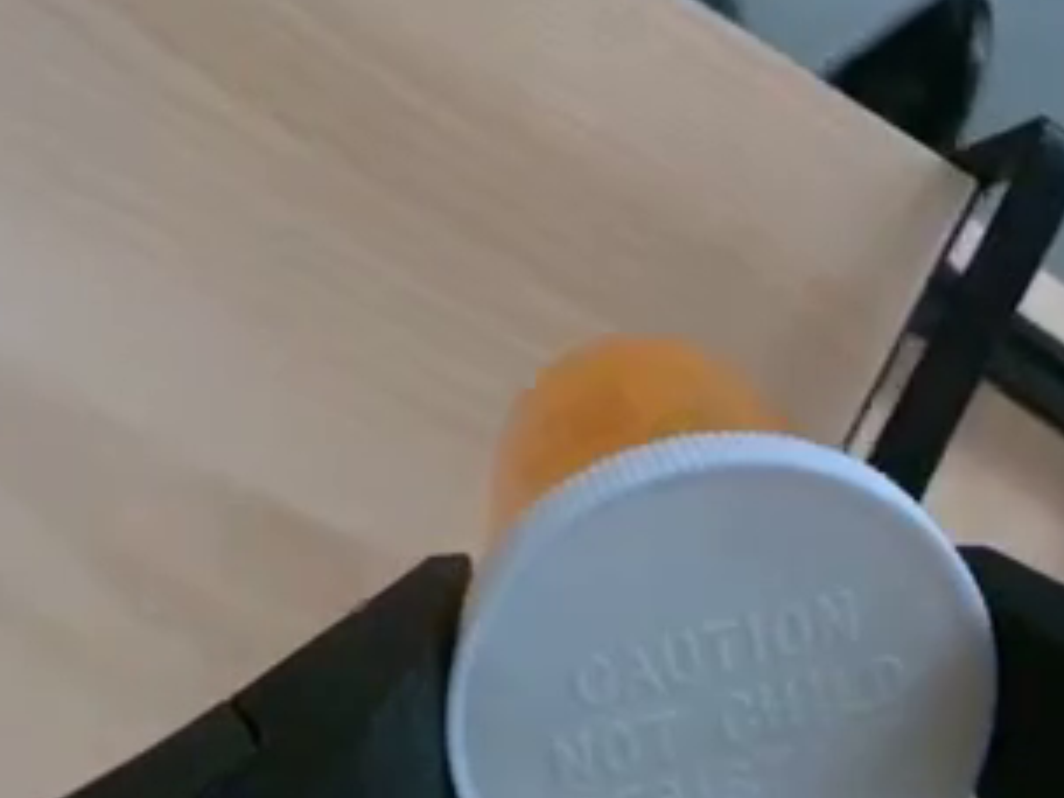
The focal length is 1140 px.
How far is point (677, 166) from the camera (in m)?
0.207
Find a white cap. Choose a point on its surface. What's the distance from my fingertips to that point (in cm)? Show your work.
Where the fingertips would meet: pixel (725, 594), depth ≈ 10.9 cm
White cap: pixel (726, 663), depth ≈ 8.9 cm
Forward = object depth - fingertip depth = 8.9 - 10.9 = -2.0 cm
Right of the fingertips ≈ -0.2 cm
Down from the fingertips ≈ 0.2 cm
Straight-line distance = √(forward² + right² + down²) = √((-2.0)² + (-0.2)² + 0.2²) = 2.0 cm
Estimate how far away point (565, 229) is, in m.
0.204
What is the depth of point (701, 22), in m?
0.207
